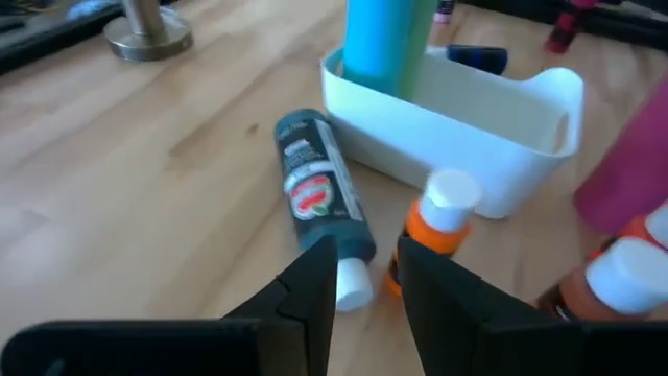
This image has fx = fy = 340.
In gripper terms, how much left/right and up/down until the tool tip points at the white cap at <627, 273>? 11.2 cm right and 2.5 cm down should do it.
How far does the arm still need to advance before the fingertips are even with the white cap at <627, 273>? 2.4 cm along the approach axis.
How far must I push the gripper forward so the fingertips line up with the orange bottle at <436, 220>? 5.9 cm ahead.
